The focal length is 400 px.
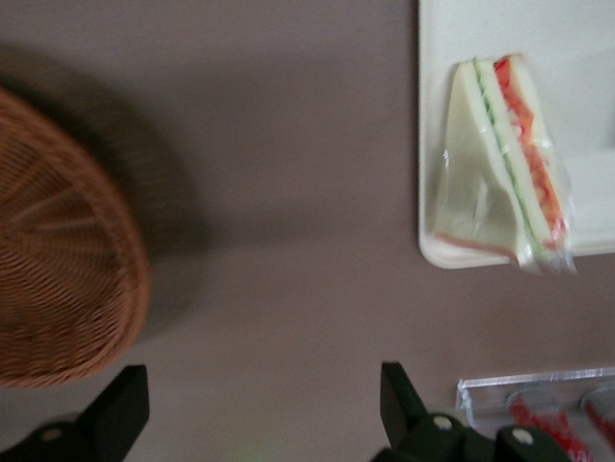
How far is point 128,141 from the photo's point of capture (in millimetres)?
327

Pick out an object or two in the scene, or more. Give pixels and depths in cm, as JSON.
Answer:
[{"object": "sandwich", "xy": [508, 171], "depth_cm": 26.8}, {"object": "tray", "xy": [563, 22], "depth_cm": 27.8}, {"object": "basket", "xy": [48, 258], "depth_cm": 36.5}]

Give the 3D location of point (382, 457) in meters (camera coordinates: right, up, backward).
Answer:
(0.017, -0.050, -0.087)

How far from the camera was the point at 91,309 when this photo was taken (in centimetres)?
38.0

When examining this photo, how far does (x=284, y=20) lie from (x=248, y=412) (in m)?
0.422

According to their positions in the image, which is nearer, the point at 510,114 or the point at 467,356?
the point at 510,114

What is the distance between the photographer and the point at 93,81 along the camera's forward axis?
1.001 ft

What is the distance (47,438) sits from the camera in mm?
103

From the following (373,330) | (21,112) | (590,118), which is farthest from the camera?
(373,330)

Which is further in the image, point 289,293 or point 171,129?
point 289,293

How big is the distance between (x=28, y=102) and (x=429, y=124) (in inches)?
12.25

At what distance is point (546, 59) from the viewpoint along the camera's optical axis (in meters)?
0.290

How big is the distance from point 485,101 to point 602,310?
10.77 inches

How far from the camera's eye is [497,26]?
28.1cm

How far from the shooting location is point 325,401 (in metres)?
0.470

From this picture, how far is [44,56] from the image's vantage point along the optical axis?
29.7 centimetres

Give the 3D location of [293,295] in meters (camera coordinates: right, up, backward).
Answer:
(-0.014, -0.064, -0.398)

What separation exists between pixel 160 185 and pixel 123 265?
7.3 centimetres
